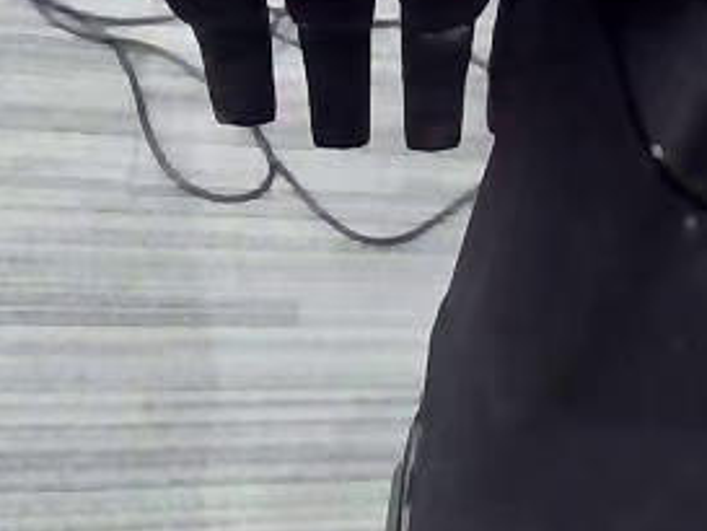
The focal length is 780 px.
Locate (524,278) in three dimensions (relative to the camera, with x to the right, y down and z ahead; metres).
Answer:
(0.017, 0.001, 0.075)

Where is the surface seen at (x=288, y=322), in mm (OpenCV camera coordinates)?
(-50, 46, 661)

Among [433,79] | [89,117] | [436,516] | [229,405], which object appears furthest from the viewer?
[89,117]

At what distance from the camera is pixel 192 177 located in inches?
27.83

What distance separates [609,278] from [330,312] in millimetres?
606

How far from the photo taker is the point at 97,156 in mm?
706

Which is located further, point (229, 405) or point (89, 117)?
point (89, 117)

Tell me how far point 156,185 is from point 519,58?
65.0cm

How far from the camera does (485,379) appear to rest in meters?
0.086

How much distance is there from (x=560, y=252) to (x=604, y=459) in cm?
2.2

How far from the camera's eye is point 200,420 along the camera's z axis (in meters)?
0.622

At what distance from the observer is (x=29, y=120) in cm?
71.3

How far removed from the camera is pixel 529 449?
0.270 ft

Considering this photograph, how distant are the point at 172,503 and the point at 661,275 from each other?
582 millimetres

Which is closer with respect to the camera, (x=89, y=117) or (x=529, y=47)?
(x=529, y=47)

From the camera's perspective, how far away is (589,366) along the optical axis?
0.070m

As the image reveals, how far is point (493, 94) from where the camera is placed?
0.291 feet

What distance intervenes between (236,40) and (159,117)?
61.7 cm

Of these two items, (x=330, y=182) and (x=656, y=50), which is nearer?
(x=656, y=50)

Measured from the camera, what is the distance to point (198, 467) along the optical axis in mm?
608

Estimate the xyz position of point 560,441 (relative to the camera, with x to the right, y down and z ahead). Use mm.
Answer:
(21, 17, 78)

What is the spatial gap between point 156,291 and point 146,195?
0.290ft

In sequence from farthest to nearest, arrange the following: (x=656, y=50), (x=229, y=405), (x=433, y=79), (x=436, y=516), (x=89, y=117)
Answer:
(x=89, y=117) → (x=229, y=405) → (x=433, y=79) → (x=436, y=516) → (x=656, y=50)
